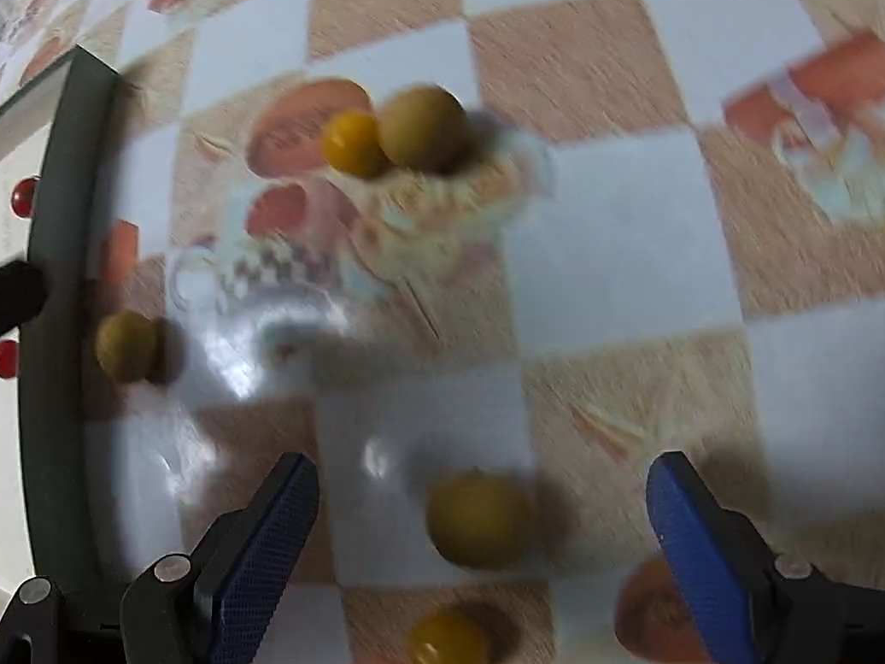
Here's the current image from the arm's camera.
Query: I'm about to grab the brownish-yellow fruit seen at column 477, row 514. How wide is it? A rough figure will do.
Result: 27 millimeters
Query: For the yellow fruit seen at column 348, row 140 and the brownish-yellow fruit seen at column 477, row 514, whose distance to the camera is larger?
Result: the yellow fruit
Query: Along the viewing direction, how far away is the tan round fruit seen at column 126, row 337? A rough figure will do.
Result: 157 millimeters
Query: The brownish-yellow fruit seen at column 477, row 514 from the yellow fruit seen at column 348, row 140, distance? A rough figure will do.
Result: 115 millimeters
